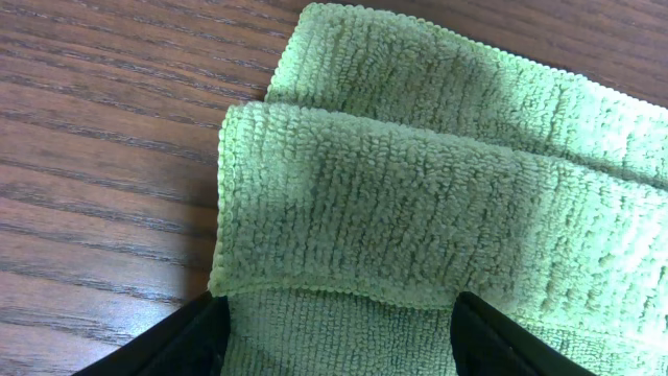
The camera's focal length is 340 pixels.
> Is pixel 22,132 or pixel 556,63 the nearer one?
Pixel 22,132
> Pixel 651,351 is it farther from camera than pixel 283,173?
Yes
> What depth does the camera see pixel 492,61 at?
10.8 centimetres
